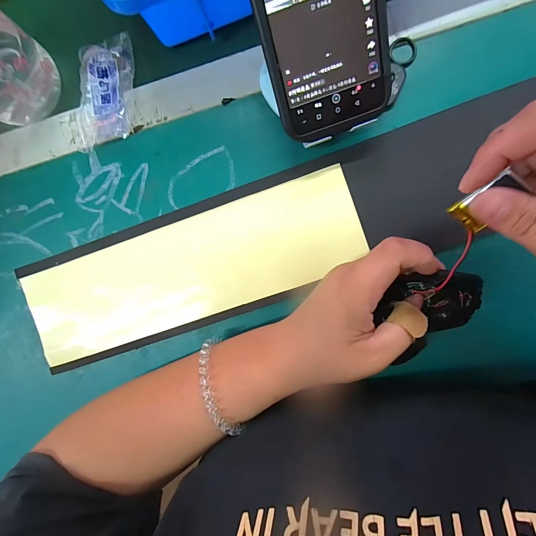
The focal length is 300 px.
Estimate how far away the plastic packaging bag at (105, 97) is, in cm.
27.6
